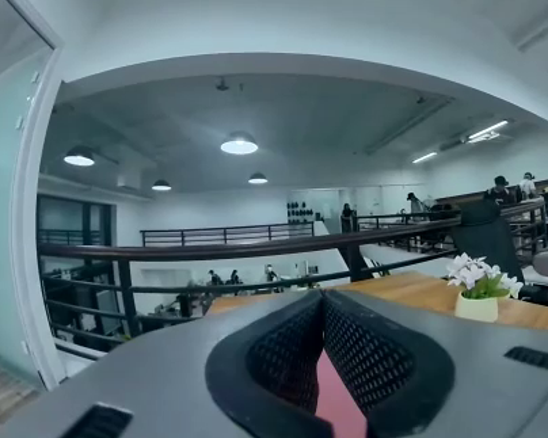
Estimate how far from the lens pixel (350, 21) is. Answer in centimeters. 111.0 cm.
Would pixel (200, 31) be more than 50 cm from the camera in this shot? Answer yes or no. Yes.
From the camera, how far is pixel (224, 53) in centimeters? 111.8 cm.
